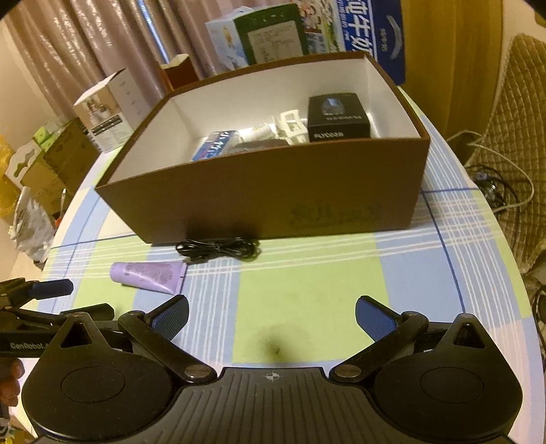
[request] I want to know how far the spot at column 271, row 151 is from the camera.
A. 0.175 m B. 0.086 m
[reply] A.
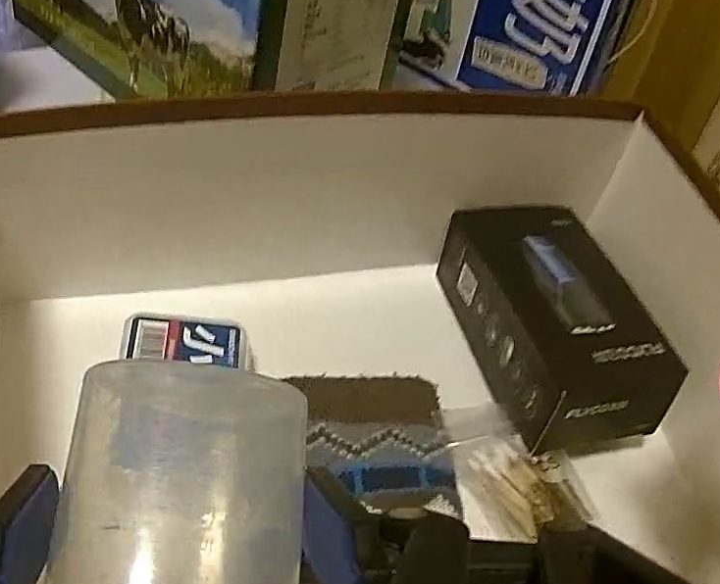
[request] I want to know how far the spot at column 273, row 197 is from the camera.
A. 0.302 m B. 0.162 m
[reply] A.
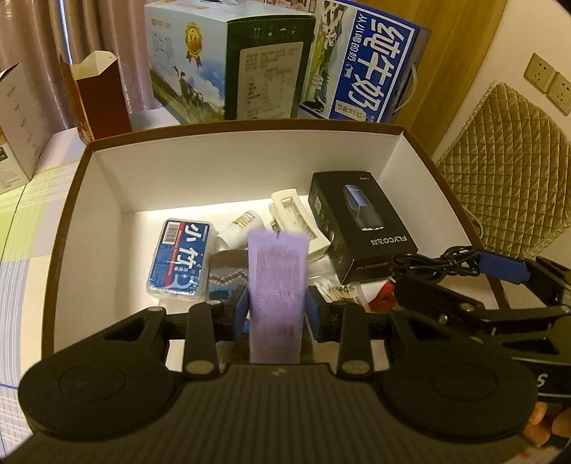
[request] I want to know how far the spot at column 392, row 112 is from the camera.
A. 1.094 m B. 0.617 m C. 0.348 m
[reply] C.
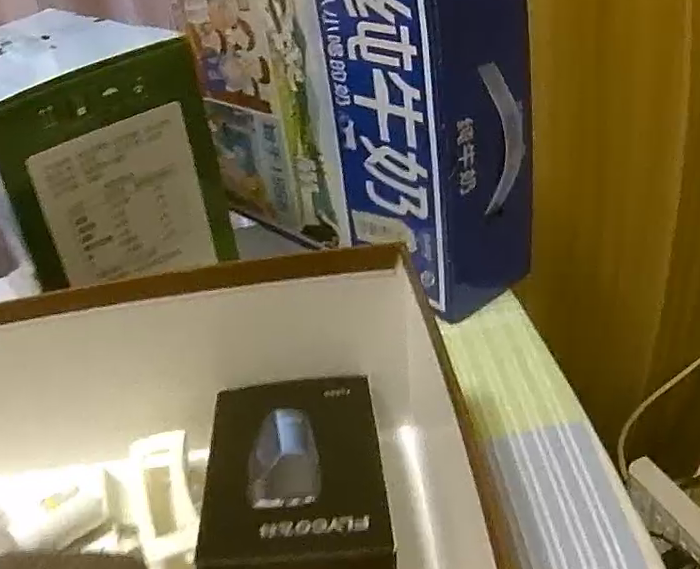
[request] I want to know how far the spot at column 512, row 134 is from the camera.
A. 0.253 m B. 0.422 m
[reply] B.
